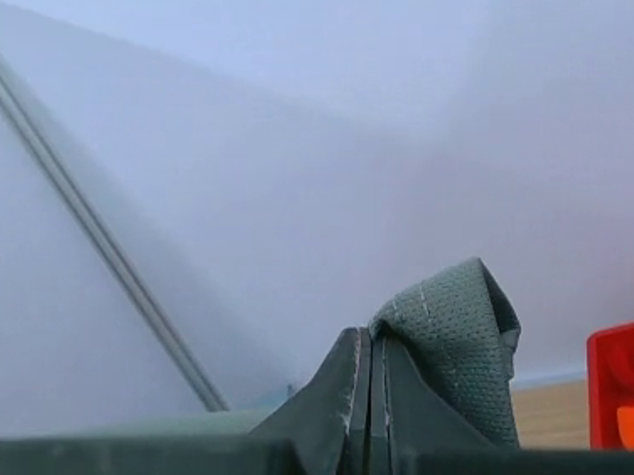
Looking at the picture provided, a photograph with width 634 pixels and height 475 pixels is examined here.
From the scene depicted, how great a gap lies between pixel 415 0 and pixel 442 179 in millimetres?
232

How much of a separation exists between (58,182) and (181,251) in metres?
0.239

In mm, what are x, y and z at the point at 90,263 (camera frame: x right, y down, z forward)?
(-394, 47, 1198)

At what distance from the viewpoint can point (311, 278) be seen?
1.065 m

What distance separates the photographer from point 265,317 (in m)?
1.151

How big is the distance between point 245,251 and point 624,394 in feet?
2.023

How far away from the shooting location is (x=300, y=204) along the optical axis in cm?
100.7

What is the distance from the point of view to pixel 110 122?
3.571ft

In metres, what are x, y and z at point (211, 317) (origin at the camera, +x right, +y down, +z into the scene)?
(-0.187, 0.145, 1.208)

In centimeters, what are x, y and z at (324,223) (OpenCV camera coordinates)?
(1.3, -2.1, 100.6)

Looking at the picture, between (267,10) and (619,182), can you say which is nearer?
(619,182)

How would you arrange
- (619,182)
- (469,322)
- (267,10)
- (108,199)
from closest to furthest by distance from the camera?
(469,322)
(619,182)
(267,10)
(108,199)

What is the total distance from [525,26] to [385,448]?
2.498 ft

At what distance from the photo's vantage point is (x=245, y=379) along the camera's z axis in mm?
1251

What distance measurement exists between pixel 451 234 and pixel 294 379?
441mm

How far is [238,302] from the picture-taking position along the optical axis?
1.161 meters

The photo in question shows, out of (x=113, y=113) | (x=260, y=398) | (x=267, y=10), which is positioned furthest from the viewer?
(x=260, y=398)

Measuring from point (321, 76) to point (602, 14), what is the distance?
361 millimetres

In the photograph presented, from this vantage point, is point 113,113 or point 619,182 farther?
point 113,113

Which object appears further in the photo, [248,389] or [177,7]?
[248,389]

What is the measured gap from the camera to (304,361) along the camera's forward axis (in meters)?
1.159

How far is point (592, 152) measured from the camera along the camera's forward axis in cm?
78.7

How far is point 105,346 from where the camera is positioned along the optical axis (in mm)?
1179
